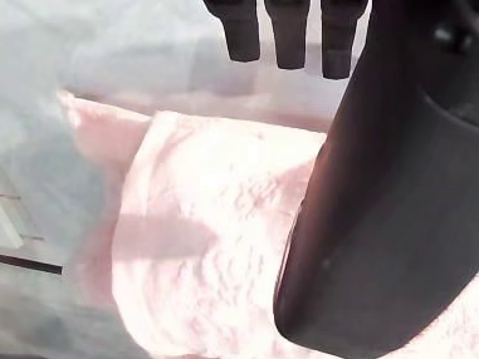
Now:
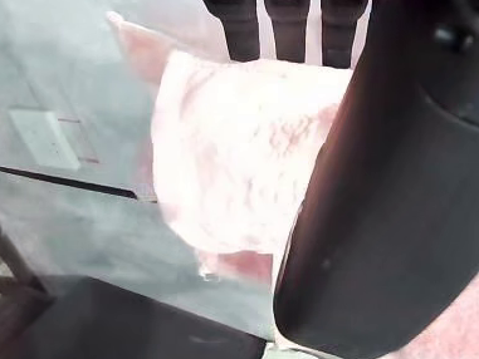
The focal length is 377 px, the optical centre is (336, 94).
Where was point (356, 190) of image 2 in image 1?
on the gripper
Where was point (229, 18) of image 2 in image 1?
on the gripper
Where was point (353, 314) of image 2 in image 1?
on the gripper
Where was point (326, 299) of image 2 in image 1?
on the gripper
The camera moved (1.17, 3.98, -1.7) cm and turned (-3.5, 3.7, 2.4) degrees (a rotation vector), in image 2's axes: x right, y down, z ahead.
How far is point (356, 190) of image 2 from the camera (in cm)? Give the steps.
Match in image 1: it moves with the camera, so can't triangulate
Estimated depth ≈ 8.1 cm
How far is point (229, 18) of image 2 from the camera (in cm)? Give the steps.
Match in image 1: it moves with the camera, so can't triangulate
Estimated depth ≈ 4.8 cm
